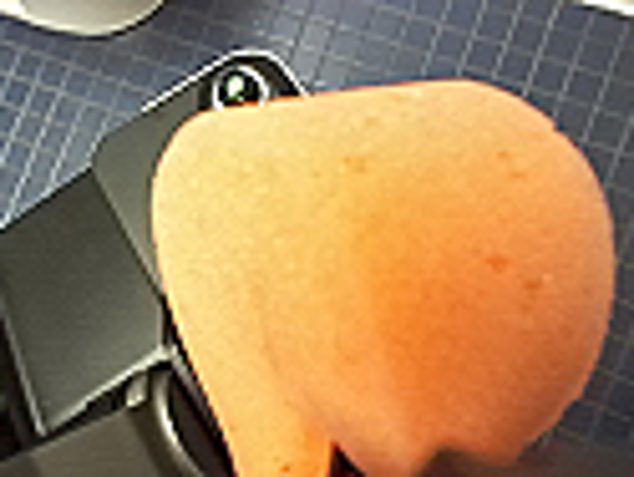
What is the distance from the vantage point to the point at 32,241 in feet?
1.64

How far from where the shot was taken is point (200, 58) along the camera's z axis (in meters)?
0.74

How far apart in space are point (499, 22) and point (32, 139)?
79.3 cm

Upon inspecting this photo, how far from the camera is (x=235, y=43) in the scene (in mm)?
732

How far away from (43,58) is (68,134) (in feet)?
0.49

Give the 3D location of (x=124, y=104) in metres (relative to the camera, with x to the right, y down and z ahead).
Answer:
(-0.325, -0.227, 0.740)

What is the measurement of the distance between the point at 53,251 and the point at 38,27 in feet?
1.68

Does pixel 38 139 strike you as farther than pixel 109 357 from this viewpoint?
Yes

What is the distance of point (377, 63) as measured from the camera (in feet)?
2.33

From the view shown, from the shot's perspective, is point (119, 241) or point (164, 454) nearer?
point (164, 454)

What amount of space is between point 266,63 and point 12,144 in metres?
0.57

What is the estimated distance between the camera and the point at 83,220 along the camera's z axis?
0.49 metres

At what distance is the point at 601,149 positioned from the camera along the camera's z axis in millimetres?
678

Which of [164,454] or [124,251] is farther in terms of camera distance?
[124,251]

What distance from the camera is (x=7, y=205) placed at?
741 millimetres

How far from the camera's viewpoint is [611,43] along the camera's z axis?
2.253ft

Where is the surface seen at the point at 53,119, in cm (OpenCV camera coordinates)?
(-45.2, -20.4, 74.8)

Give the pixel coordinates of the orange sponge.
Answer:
(403, 281)
